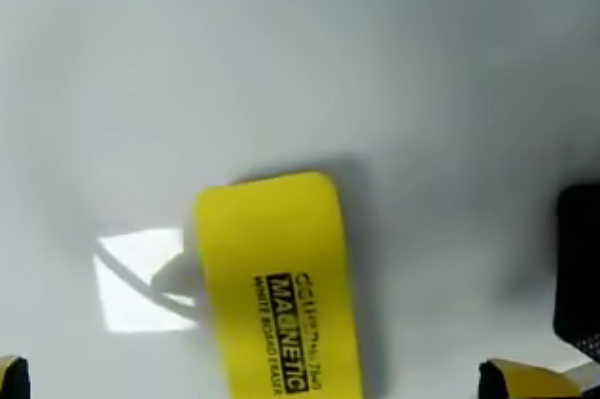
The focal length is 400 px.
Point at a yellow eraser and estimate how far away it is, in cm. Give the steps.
Location: (271, 233)
Endpoints: (216, 330), (350, 307)
Size in the image = √((350 − 216)² + (330 − 307)²) = 136 px
Real size ≈ 4.7 cm
Depth = focal length × real size / size in the image = 400 × 4.7 / 136 = 13.8 cm
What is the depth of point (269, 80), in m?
0.156
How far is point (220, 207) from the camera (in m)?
0.134
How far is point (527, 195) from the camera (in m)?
0.141
